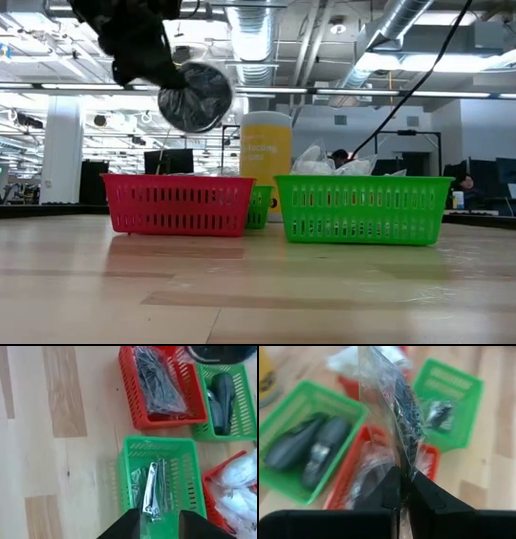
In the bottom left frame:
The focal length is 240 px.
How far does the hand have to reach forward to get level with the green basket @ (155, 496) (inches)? 8.7 in
